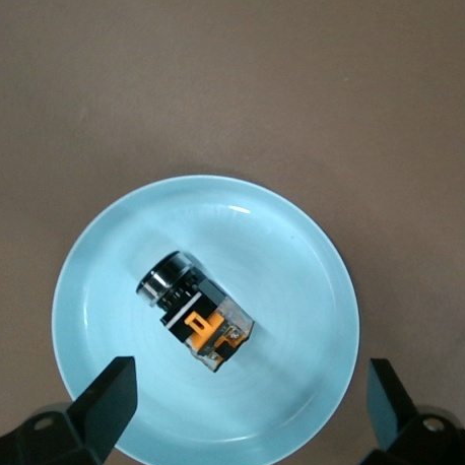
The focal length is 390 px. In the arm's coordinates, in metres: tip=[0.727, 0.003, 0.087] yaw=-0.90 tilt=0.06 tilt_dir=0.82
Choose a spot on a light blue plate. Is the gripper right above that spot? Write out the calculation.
Light blue plate: pixel (243, 416)
Where the gripper would land: (261, 324)
Gap right in the image ≈ -0.014 m
Gap up in the image ≈ -0.061 m
Image right, in the arm's axes = (cos(yaw), sin(yaw)) = (cos(-0.90), sin(-0.90)) = (0.622, -0.783)
Image up, in the arm's axes = (-sin(yaw), cos(yaw)) = (0.783, 0.622)
Move = gap right × image right + gap up × image up = -0.014 × (0.622, -0.783) + (-0.061) × (0.783, 0.622) = (-0.056, -0.027) m
Target = tip + move = (0.727, 0.003) + (-0.056, -0.027) = (0.671, -0.024) m
Length of the move = √((-0.056)² + (-0.027)²) = 0.062 m
Lined up (within 0.02 m)? 0.062 ≥ 0.02, so no
